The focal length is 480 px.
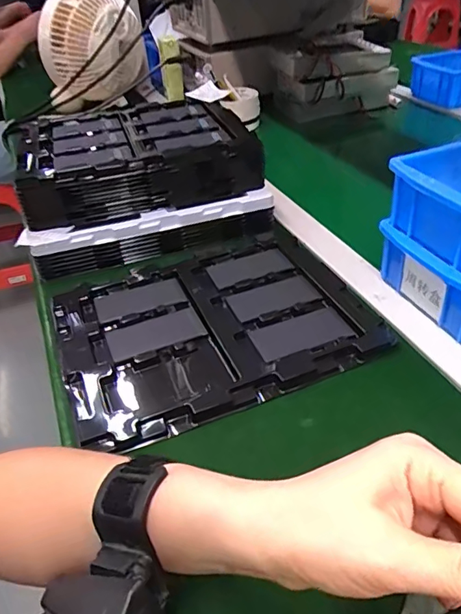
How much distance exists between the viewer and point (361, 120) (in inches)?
36.64

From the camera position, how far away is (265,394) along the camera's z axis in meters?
0.40

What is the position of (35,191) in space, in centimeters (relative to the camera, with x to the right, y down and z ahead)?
(-20.6, -12.2, 50.7)

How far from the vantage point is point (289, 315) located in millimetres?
459

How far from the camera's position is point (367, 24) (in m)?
1.23

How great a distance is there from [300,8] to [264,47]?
0.10 metres

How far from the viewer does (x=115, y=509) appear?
0.24 m

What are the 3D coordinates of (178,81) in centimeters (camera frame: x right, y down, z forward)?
(-11.2, -48.8, 104.1)

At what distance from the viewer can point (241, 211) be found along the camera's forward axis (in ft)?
1.88

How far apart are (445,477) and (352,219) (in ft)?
3.16

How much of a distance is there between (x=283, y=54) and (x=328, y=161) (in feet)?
0.78

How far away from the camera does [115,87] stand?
98.7 centimetres

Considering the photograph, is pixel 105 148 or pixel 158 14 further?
pixel 158 14

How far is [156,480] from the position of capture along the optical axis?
0.788 feet

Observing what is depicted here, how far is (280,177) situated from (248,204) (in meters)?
0.47

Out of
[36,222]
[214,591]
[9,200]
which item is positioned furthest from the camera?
[9,200]

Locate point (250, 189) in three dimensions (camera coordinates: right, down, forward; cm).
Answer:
(2.4, -14.1, 57.9)

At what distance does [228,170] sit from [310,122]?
0.43 meters

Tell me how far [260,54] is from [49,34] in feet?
1.30

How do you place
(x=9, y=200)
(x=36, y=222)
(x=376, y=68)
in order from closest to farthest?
(x=36, y=222), (x=376, y=68), (x=9, y=200)

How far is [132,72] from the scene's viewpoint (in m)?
0.99

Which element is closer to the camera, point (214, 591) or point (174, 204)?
point (214, 591)

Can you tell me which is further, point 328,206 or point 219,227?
point 328,206
